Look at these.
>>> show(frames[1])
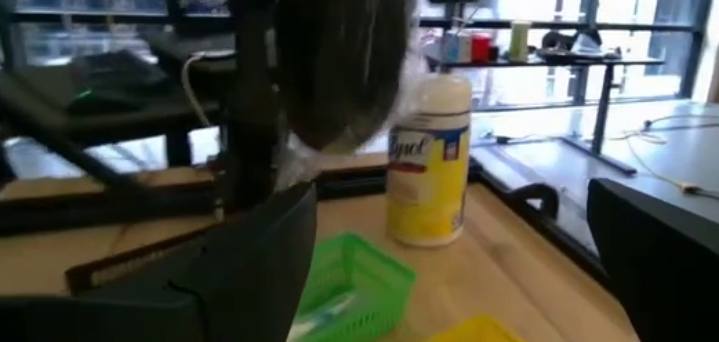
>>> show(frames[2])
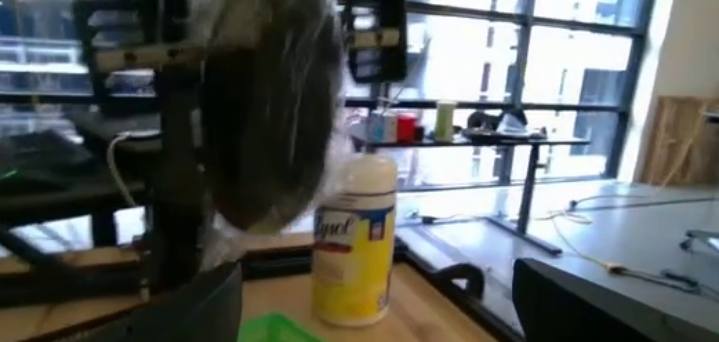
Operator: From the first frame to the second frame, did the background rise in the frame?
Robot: no
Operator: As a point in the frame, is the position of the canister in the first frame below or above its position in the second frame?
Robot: above
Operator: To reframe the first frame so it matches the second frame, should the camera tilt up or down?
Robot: up
